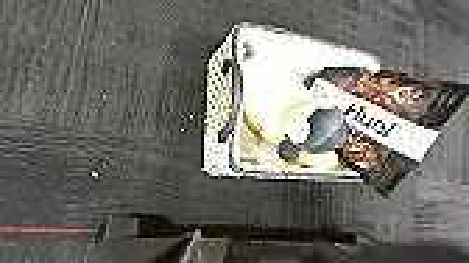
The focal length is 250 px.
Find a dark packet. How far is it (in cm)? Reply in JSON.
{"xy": [420, 102], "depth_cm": 48.3}
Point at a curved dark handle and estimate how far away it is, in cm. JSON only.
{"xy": [235, 90], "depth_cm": 39.6}
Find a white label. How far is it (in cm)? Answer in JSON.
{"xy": [395, 132], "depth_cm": 50.1}
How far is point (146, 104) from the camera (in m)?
0.553
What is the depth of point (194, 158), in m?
0.583
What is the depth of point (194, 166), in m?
0.581
